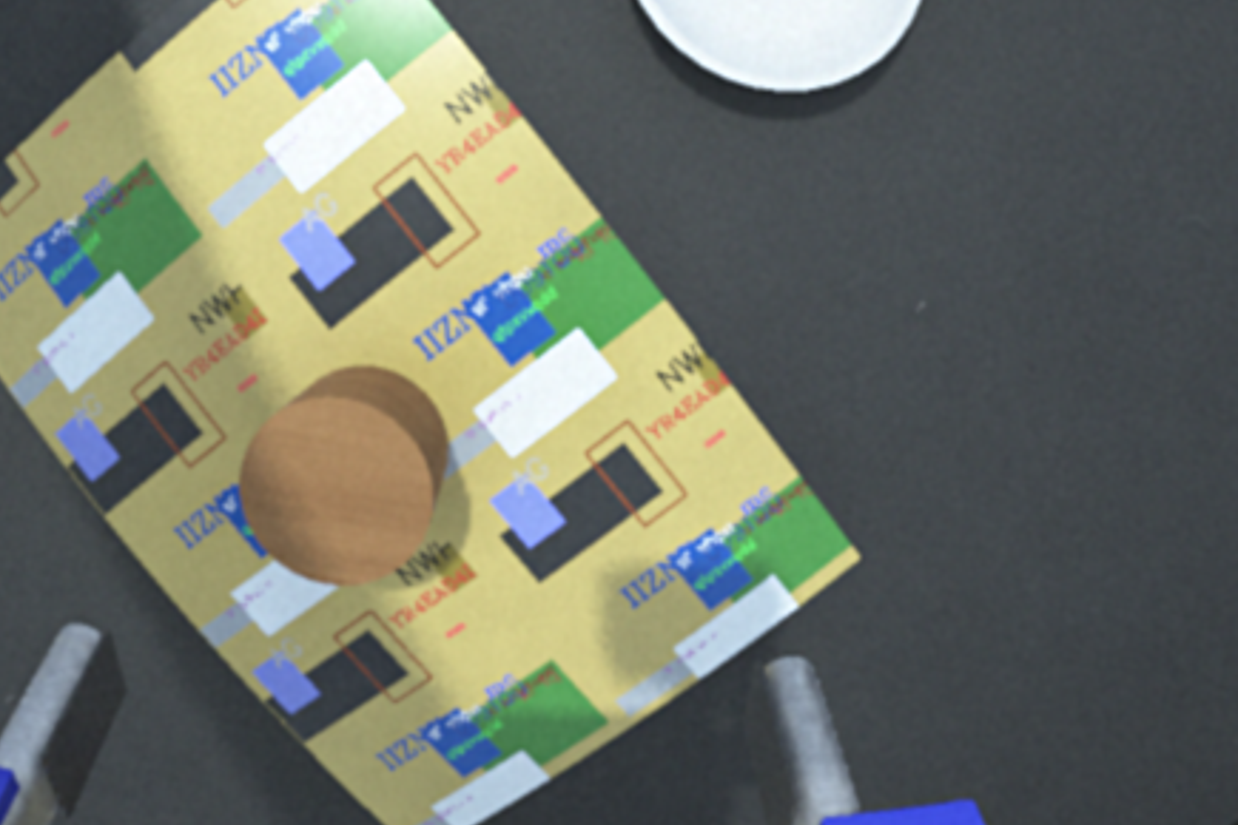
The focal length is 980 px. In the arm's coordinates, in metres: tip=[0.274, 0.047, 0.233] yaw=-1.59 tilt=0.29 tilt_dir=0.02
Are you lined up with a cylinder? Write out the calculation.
Cylinder: at (345, 476)
Where the gripper would land: (481, 431)
Gap right in the picture ≈ -0.028 m
Gap up in the picture ≈ -0.002 m
Picture right, in the arm's axes = (cos(yaw), sin(yaw)) = (cos(-1.59), sin(-1.59)) = (-0.019, -1.000)
Picture up, in the arm's axes = (-sin(yaw), cos(yaw)) = (1.000, -0.019)
Move = gap right × picture right + gap up × picture up = -0.028 × (-0.019, -1.000) + (-0.002) × (1.000, -0.019) = (-0.001, 0.028) m
Target = tip + move = (0.274, 0.047) + (-0.001, 0.028) = (0.273, 0.075) m
Length of the move = √((-0.001)² + 0.028²) = 0.028 m
Lined up (within 0.02 m)? 0.028 ≥ 0.02, so no
